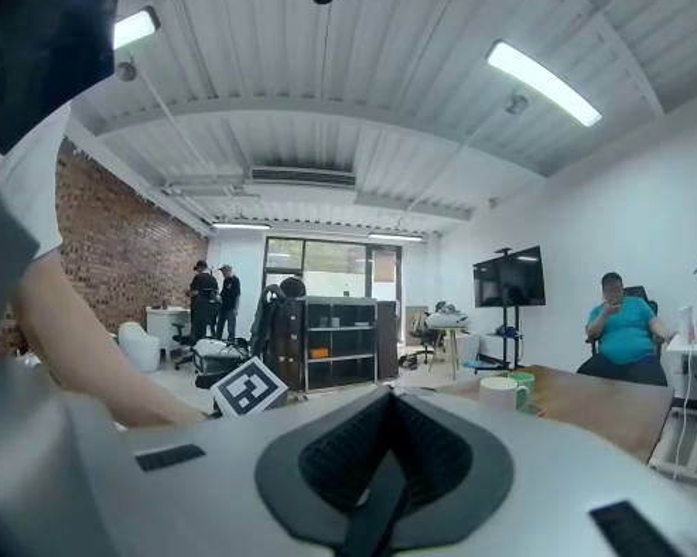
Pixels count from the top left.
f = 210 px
Range to the surface at 567,194? A rough figure will do.
6ft.
Compare the depth of the surface at 515,224 and the surface at 553,140; which is closer to the camera?
The surface at 553,140.
Distance of the surface at 317,231 from the lens? A rough figure will do.
16ft.
